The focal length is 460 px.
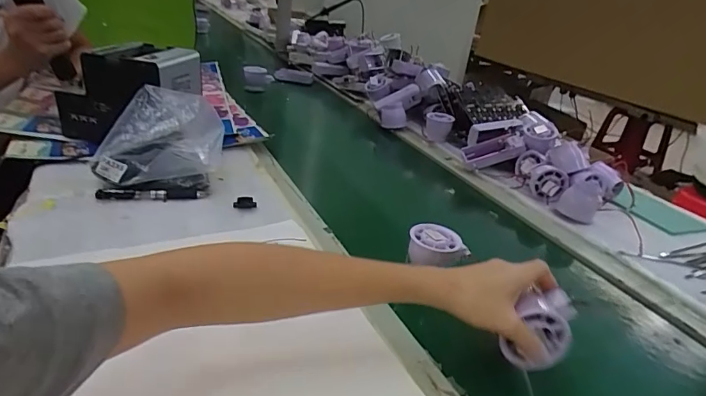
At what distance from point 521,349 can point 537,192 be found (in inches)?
16.35

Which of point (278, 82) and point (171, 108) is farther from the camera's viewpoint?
point (278, 82)

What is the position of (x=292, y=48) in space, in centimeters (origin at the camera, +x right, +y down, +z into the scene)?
(-21.5, -53.3, 164.3)

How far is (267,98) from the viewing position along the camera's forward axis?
123.4 cm

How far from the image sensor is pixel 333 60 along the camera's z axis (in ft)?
4.621

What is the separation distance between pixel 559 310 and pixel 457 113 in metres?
0.615

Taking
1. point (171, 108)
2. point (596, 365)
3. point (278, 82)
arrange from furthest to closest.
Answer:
point (278, 82) → point (171, 108) → point (596, 365)

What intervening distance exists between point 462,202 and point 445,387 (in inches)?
19.57

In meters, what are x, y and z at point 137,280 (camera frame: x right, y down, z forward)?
(-0.141, 0.054, 0.301)

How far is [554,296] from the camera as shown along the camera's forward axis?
16.14 inches

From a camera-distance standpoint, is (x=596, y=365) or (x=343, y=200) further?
(x=343, y=200)

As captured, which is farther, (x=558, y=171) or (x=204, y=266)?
(x=558, y=171)

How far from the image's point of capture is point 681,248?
655 mm

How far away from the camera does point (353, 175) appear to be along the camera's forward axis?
1.147m

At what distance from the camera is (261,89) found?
1230 millimetres

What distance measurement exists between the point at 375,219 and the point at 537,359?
2.685 feet

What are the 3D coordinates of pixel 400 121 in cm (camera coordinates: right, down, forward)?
(10.5, -17.1, 103.3)

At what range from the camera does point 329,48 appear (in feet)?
4.828

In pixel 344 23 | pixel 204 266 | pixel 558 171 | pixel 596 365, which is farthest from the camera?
pixel 344 23

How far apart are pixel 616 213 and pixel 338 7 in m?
1.411

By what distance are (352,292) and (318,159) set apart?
799 mm

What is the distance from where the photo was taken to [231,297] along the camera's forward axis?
335 mm

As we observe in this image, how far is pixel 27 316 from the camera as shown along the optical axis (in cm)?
22.0
